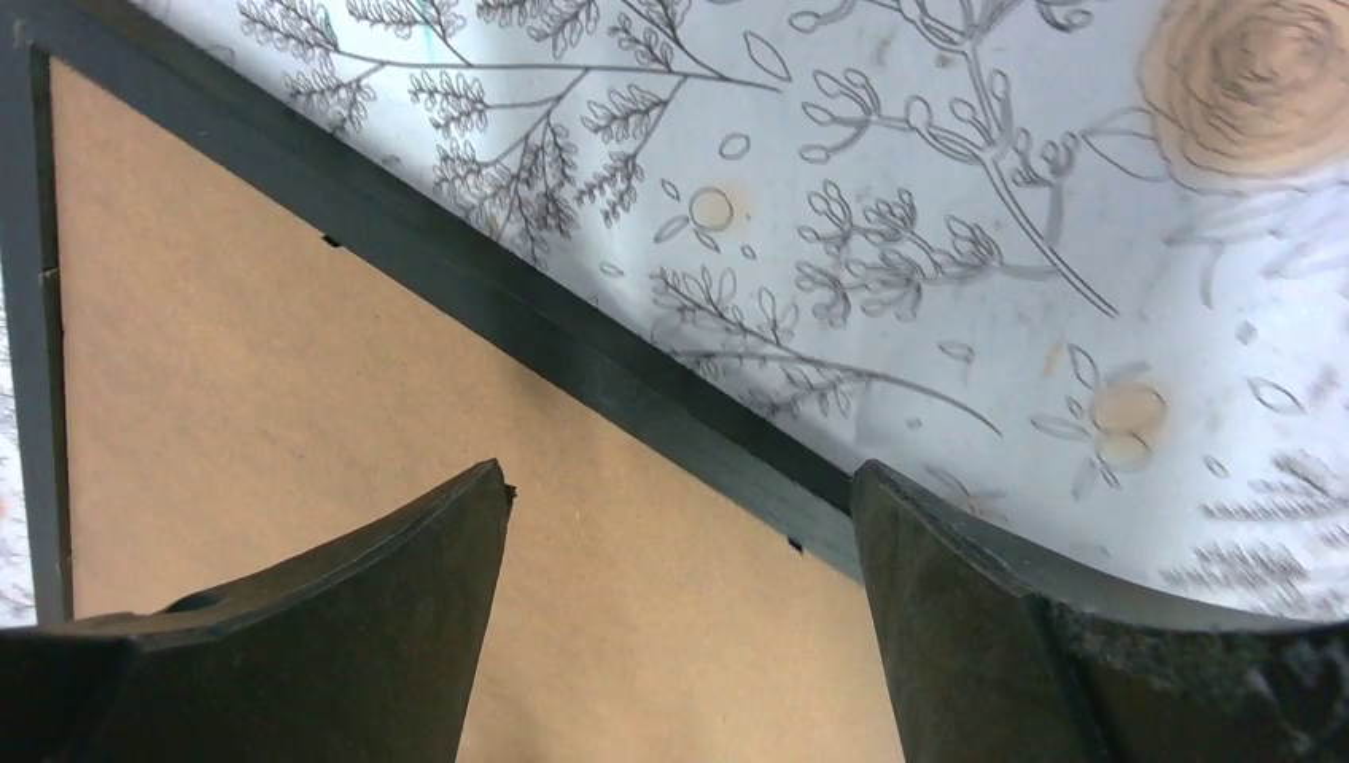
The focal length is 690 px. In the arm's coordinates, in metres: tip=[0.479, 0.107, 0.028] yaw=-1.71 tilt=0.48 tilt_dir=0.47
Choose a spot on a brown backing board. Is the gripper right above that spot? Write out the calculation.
Brown backing board: pixel (283, 396)
Going straight down, the gripper lands at: (695, 439)
Offset right in the picture ≈ -0.124 m
Offset up in the picture ≈ -0.007 m, ignoring height (the point only appears above the landing spot because of the viewpoint)
Picture right, in the arm's axes = (cos(yaw), sin(yaw)) = (cos(-1.71), sin(-1.71)) = (-0.139, -0.990)
Picture up, in the arm's axes = (-sin(yaw), cos(yaw)) = (0.990, -0.139)
Move = offset right * picture right + offset up * picture up = -0.124 * (-0.139, -0.990) + (-0.007) * (0.990, -0.139) = (0.010, 0.124) m
Target = tip + move = (0.479, 0.107) + (0.010, 0.124) = (0.489, 0.231) m
Distance to move = sqrt(0.010^2 + 0.124^2) = 0.124 m
Lined up (within 0.02 m)? 0.124 >= 0.02, so no
